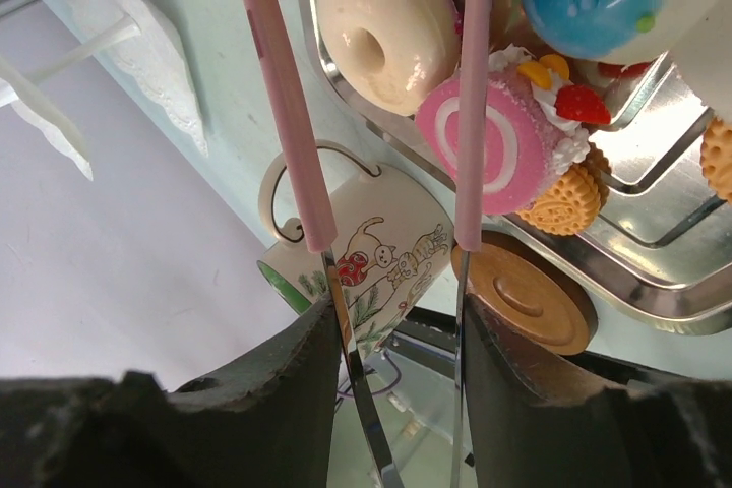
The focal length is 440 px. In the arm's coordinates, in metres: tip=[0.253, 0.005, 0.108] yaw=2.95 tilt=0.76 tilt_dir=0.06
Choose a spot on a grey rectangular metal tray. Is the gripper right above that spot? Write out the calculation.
Grey rectangular metal tray: pixel (695, 268)
Spot straight below the gripper: (502, 192)
Error right in the image ≈ 0.077 m
Error up in the image ≈ -0.034 m
Image right, in the arm's axes = (cos(yaw), sin(yaw)) = (cos(2.95), sin(2.95)) = (-0.982, 0.190)
Image up, in the arm's axes = (-sin(yaw), cos(yaw)) = (-0.190, -0.982)
Move = error right · image right + error up · image up = 0.077 · (-0.982, 0.190) + (-0.034) · (-0.190, -0.982) = (-0.069, 0.048) m
Target = tip + move = (0.253, 0.005) + (-0.069, 0.048) = (0.184, 0.053) m
Length of the move = √((-0.069)² + 0.048²) = 0.084 m
Lined up (within 0.02 m)? 0.084 ≥ 0.02, so no
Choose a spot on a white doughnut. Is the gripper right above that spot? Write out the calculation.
White doughnut: pixel (390, 40)
Spot straight below the gripper: (502, 192)
Error right in the image ≈ -0.067 m
Error up in the image ≈ 0.029 m
Image right, in the arm's axes = (cos(yaw), sin(yaw)) = (cos(2.95), sin(2.95)) = (-0.982, 0.190)
Image up, in the arm's axes = (-sin(yaw), cos(yaw)) = (-0.190, -0.982)
Move = error right · image right + error up · image up = -0.067 · (-0.982, 0.190) + 0.029 · (-0.190, -0.982) = (0.060, -0.041) m
Target = tip + move = (0.253, 0.005) + (0.060, -0.041) = (0.313, -0.036) m
Length of the move = √(0.060² + (-0.041)²) = 0.073 m
Lined up (within 0.02 m)? 0.073 ≥ 0.02, so no
